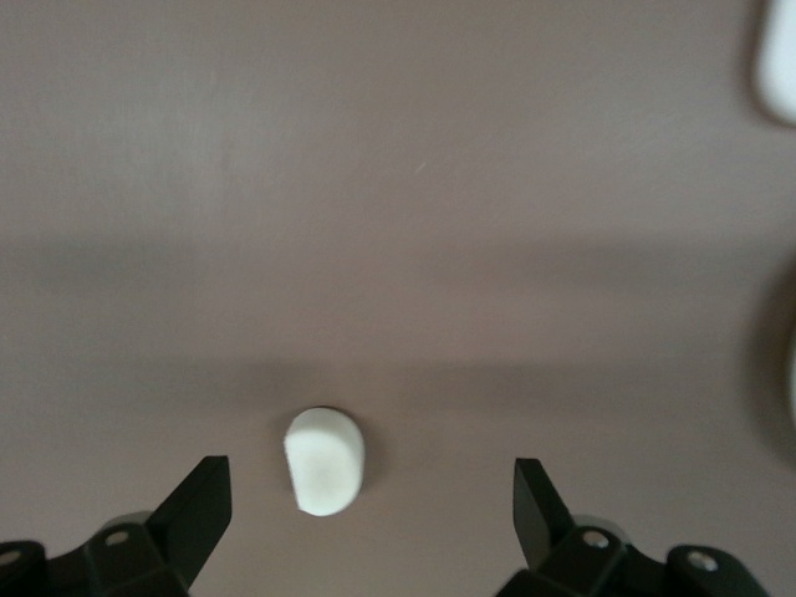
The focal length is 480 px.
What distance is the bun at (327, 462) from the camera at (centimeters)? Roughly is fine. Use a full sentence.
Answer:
The camera is separated from the bun at (327, 462) by 30 centimeters.
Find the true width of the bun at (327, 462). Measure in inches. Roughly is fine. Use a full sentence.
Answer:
The span of the bun at (327, 462) from edge to edge is 2 inches.
